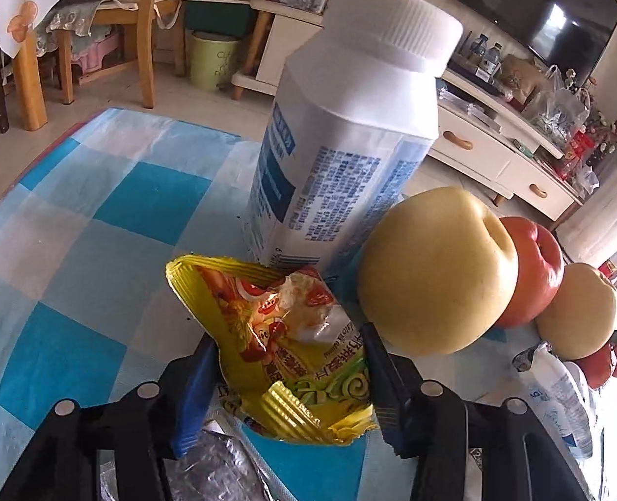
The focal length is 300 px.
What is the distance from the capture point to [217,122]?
0.99 meters

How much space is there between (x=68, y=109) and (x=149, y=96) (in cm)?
38.7

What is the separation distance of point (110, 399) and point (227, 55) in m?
1.27

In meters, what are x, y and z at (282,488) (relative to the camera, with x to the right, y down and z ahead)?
(-0.008, 0.087, 0.085)

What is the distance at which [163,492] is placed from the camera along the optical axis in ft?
0.13

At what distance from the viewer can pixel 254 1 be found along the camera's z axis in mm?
781

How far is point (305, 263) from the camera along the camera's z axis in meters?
0.12

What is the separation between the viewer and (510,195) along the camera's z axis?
1.20 metres

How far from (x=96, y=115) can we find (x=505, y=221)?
31.5 centimetres

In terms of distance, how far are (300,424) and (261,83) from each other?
3.933ft

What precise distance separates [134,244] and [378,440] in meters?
0.15

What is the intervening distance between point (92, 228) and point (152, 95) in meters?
1.07

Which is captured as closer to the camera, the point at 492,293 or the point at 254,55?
the point at 492,293

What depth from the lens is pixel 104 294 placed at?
11.6cm

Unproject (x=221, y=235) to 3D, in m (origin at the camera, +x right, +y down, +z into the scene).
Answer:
(-0.046, -0.008, 0.157)

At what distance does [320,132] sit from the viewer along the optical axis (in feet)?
0.26

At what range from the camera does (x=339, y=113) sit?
0.241 ft

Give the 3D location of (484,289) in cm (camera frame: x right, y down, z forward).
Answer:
(6.9, 1.5, 10.3)

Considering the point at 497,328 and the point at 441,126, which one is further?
the point at 441,126

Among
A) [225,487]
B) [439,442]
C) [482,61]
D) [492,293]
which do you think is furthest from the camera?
[482,61]

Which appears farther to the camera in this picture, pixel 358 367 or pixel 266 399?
pixel 358 367

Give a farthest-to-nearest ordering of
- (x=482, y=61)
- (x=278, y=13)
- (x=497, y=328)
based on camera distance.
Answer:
(x=482, y=61) > (x=278, y=13) > (x=497, y=328)

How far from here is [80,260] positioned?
120 millimetres
